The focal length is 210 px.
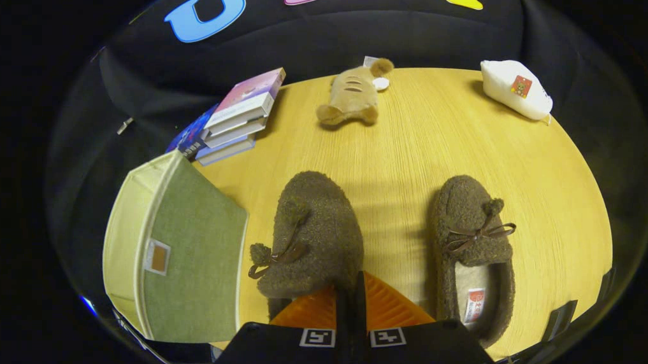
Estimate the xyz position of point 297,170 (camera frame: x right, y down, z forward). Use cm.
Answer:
(-4.8, -2.3, 37.2)

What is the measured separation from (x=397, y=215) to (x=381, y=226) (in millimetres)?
27

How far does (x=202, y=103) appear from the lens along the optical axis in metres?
0.805

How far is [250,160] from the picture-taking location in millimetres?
434

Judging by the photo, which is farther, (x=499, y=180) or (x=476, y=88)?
(x=476, y=88)

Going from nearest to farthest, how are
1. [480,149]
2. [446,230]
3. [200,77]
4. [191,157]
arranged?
[446,230]
[480,149]
[191,157]
[200,77]

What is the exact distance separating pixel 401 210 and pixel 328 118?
0.234m

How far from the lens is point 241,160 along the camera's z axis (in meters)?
0.448

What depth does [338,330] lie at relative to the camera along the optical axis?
0.223 feet

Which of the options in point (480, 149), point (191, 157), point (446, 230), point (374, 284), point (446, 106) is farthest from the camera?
point (191, 157)

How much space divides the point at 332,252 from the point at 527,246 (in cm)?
26.6

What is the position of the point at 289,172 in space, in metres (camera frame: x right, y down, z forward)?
(-0.063, -0.021, 0.376)

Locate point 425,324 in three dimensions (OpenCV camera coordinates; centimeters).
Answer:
(3.9, 6.7, 5.8)

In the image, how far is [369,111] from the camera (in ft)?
1.199

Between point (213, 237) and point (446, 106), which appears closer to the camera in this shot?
point (213, 237)

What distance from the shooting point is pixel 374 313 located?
81 millimetres

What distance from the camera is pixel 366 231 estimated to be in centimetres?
26.2

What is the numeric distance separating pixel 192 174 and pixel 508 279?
0.364 m

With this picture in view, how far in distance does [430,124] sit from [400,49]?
42.7 cm

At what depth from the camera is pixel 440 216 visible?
177 mm

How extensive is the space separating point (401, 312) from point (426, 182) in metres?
0.236

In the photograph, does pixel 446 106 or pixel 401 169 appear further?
pixel 446 106

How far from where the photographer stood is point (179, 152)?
0.219m
